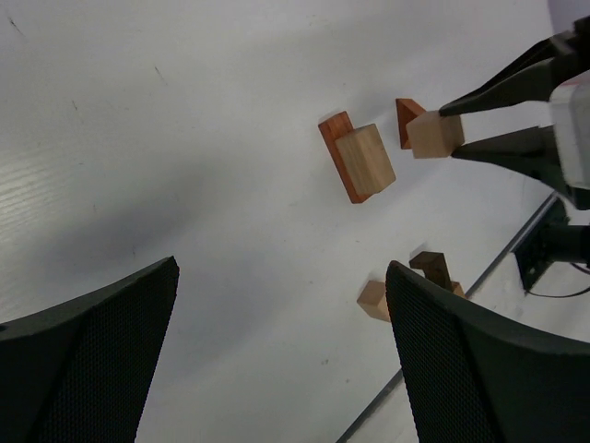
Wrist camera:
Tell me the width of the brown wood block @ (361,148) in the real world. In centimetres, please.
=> Side to side, the width of the brown wood block @ (361,148) is about 4.1 cm.
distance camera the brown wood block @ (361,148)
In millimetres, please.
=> The z-distance from the camera to the brown wood block @ (361,148) is 326 mm.
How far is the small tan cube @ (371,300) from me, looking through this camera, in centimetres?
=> Seen from the camera, the small tan cube @ (371,300) lies at a depth of 37.0 cm.
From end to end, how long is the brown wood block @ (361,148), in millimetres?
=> The longest measurement of the brown wood block @ (361,148) is around 61 mm.
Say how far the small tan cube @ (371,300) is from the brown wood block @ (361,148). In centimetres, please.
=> The distance of the small tan cube @ (371,300) from the brown wood block @ (361,148) is about 15.4 cm.
